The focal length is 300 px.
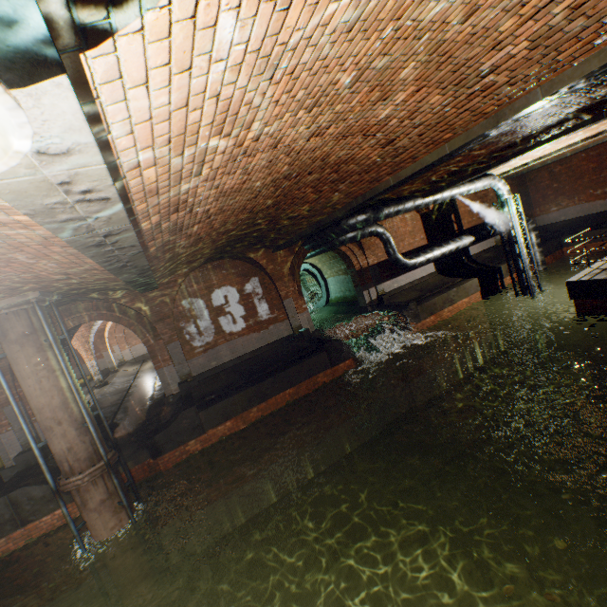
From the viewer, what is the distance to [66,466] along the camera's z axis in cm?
702

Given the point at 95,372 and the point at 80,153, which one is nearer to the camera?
the point at 80,153

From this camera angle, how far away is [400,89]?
3064 millimetres

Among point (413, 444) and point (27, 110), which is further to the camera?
point (413, 444)

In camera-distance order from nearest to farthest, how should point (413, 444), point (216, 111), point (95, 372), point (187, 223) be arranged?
point (216, 111), point (187, 223), point (413, 444), point (95, 372)

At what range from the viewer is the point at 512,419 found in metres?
12.1

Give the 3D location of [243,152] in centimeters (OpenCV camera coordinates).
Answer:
(-62, -157, 314)

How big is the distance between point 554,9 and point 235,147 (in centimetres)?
280

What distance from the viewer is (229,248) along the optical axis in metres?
10.2

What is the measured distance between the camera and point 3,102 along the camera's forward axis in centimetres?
49

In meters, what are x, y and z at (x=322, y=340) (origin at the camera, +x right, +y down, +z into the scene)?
(0.79, 1.53, 12.37)

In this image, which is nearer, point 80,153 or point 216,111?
point 80,153

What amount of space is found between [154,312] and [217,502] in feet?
22.7

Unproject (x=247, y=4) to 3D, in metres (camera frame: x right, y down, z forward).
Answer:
(-0.26, -1.39, 1.41)

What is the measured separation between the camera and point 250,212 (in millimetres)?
6230

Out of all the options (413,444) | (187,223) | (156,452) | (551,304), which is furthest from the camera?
(551,304)

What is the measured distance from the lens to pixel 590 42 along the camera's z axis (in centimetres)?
281

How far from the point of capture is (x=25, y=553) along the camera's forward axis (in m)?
8.14

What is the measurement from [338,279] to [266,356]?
302 inches

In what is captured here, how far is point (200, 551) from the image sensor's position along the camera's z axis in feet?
32.4

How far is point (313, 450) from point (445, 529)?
4.77m

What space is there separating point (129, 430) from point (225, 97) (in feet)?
40.8

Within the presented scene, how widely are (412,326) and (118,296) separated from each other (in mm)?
11720
